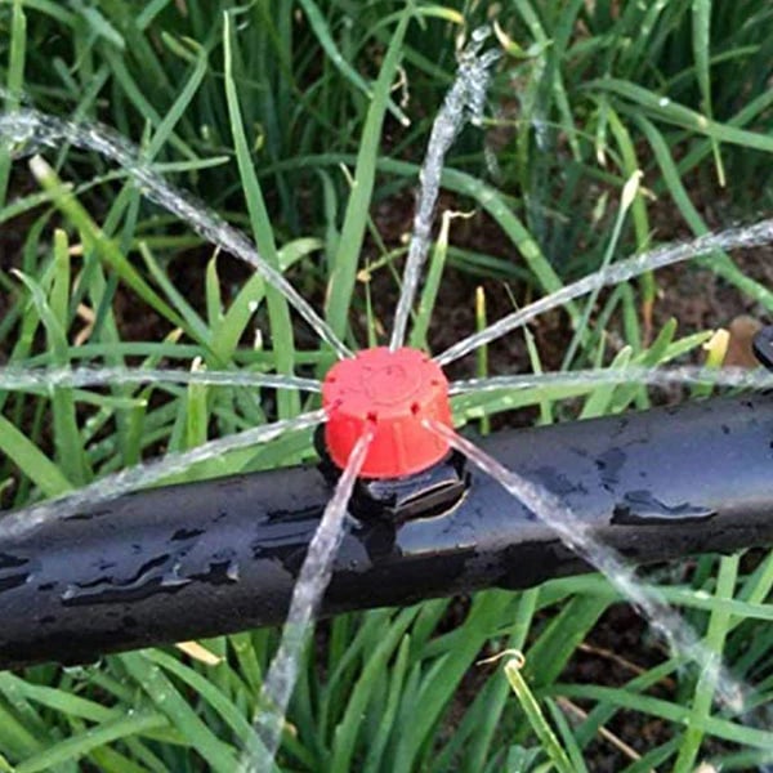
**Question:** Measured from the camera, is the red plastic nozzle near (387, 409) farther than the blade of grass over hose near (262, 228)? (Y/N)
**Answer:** N

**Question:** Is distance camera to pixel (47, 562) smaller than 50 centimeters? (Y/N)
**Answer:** Y

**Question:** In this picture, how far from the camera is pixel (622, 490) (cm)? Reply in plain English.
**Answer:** Looking through the camera, pixel (622, 490) is about 29.5 centimeters away.

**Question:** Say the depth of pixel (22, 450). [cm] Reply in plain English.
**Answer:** The depth of pixel (22, 450) is 32.0 centimeters.

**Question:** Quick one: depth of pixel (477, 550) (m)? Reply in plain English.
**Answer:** Measured from the camera, pixel (477, 550) is 0.292 meters away.

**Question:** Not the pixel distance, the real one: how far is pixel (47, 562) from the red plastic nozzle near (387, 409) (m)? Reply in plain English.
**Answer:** Measured in 3D, the distance from pixel (47, 562) to the red plastic nozzle near (387, 409) is 0.050 meters.

